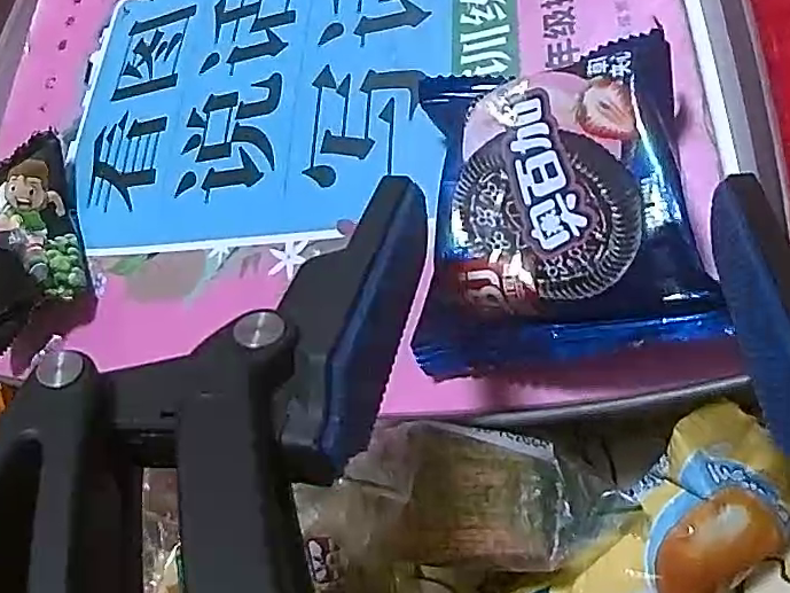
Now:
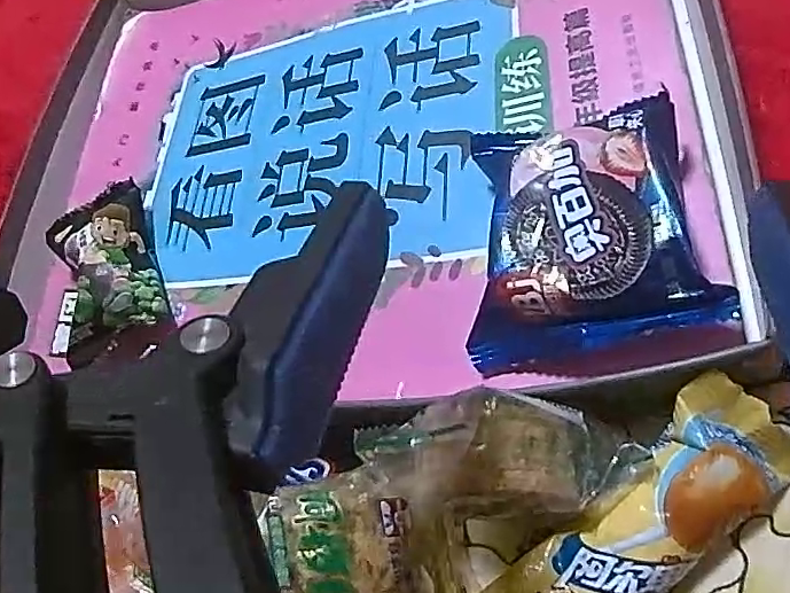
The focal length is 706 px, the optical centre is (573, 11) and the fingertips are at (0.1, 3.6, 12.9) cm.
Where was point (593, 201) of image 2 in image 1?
[566, 170]
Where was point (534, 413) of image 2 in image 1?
[491, 453]
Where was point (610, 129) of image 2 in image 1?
[589, 75]
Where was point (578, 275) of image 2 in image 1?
[547, 268]
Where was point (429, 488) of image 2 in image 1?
[366, 538]
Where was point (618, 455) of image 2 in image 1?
[598, 504]
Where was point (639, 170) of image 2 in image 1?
[625, 131]
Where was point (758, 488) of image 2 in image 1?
[772, 537]
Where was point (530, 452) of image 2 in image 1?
[486, 505]
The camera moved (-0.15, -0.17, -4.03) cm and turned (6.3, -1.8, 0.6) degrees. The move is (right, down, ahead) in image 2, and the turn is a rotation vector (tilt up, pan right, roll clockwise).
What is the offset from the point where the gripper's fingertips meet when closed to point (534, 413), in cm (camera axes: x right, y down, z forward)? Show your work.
Same point in image 1: (491, 453)
Lens distortion: large, but it mostly cancels out here
Corrected for the turn = (491, 453) rotated by (-6.3, 1.8, -0.6) degrees = (513, 569)
Shift in y = 569 - 413 = 156 px
Pixels from centre = 569 - 11 = 558 px
Depth = (focal length * move down - pixels from centre * move ahead) / shift = (706 * (-0.17) - 558 * (-4.03)) / 156 = (-120.02 - (-2248.74)) / 156 = 2128.72 / 156 = 13.6 cm
Right of the camera: about -0.9 cm
Down from the camera: about 8.7 cm
From the fingertips = (right, down, depth) - fingertips = (-0.9, 8.7, 13.6) - (0.1, 3.6, 12.9) = (-1.0, 5.1, 0.7) cm
Between the fingers? no
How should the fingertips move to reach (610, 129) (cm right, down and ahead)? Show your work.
Same point in image 1: (589, 75)
Lens distortion: small
Corrected for the turn = (589, 75) rotated by (-6.3, 1.8, -0.6) degrees = (613, 154)
Shift in y = 154 - 129 = 25 px
Pixels from centre = 154 - 11 = 143 px
Depth = (focal length * move down - pixels from centre * move ahead) / shift = (706 * (-0.17) - 143 * (-4.03)) / 25 = (-120.02 - (-576.29)) / 25 = 456.27 / 25 = 18.3 cm
Right of the camera = (x - centre x) * depth / focal length = (610 - 573) * 18.3 / 706 = 1.0 cm
Down from the camera = (y - centre y) * depth / focal length = (129 - 11) * 18.3 / 706 = 3.1 cm
From the fingertips = (right, down, depth) - fingertips = (1.0, 3.1, 18.3) - (0.1, 3.6, 12.9) = (0.9, -0.5, 5.4) cm
Between the fingers? no
